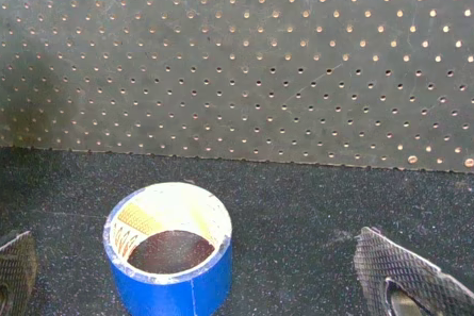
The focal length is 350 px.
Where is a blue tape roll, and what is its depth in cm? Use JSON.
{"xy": [190, 293], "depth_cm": 21.5}
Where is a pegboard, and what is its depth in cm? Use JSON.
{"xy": [329, 48], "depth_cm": 31.2}
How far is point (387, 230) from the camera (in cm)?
28.9
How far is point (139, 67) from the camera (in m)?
0.357
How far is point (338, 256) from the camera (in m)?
0.270
